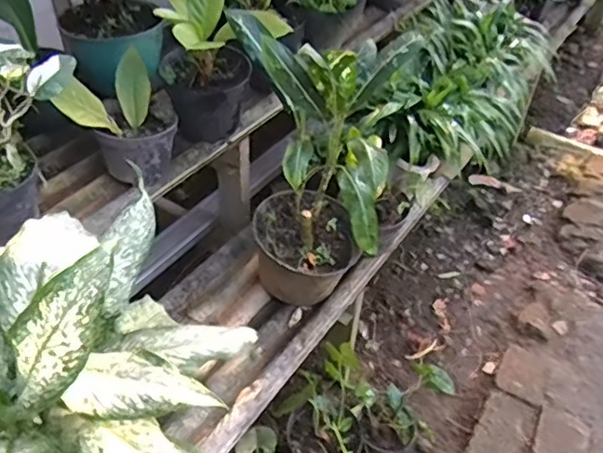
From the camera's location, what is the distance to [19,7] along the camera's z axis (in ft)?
4.034

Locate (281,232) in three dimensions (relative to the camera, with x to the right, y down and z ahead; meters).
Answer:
(-0.046, 0.013, 1.363)

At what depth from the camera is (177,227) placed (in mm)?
1609

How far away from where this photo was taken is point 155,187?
1196mm

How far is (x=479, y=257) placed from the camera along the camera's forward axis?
2250 millimetres

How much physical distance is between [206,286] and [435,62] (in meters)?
0.945

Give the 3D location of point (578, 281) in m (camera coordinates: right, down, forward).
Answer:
(0.995, 0.198, 2.153)

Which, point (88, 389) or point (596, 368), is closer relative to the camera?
point (88, 389)

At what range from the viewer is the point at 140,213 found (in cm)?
71.6

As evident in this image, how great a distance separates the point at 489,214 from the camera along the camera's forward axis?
243.9cm

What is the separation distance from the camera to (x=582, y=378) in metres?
1.798

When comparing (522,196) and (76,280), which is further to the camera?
(522,196)

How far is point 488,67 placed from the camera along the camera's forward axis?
1.812m

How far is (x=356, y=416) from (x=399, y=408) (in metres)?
0.118

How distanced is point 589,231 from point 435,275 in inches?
27.08

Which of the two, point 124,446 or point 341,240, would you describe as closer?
point 124,446

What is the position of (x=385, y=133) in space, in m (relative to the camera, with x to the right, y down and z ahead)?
(0.212, -0.234, 1.502)

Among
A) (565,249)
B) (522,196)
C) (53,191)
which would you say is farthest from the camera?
(522,196)

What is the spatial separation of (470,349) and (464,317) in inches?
5.48

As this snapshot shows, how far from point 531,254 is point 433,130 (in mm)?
992

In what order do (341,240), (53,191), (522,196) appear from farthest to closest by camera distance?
(522,196) → (341,240) → (53,191)

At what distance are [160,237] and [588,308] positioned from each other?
145.7 cm

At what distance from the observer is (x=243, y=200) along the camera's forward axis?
1.549 m
